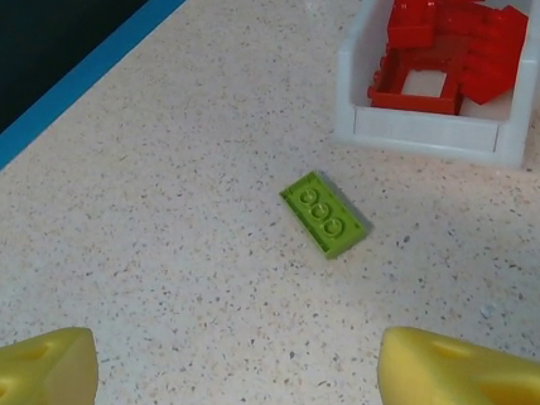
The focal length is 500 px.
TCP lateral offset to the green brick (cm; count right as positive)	5.9
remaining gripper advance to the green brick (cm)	23.5
